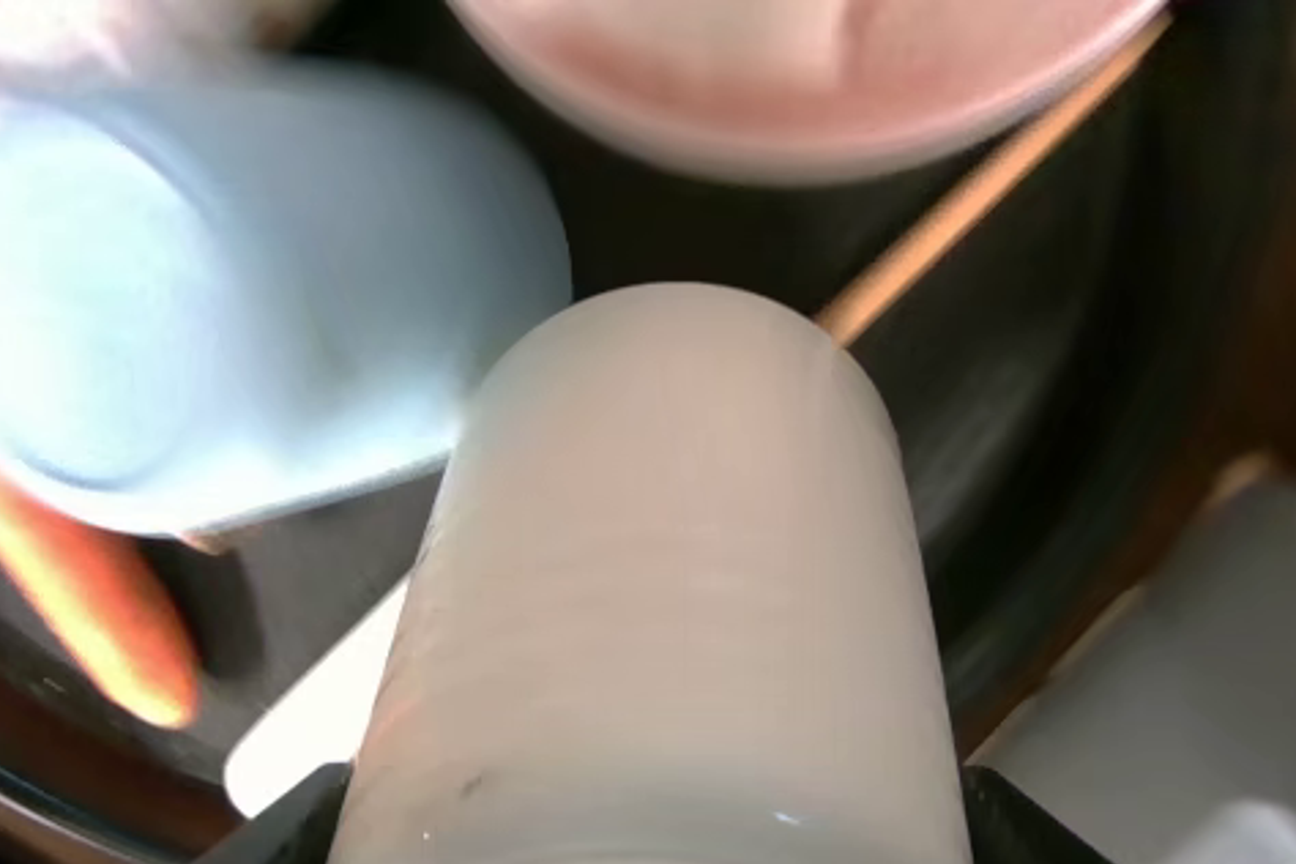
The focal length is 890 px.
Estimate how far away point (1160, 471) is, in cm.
16.6
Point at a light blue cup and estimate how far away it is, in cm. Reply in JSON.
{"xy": [247, 263], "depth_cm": 10.0}
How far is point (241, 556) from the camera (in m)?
0.21
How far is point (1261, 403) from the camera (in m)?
0.16
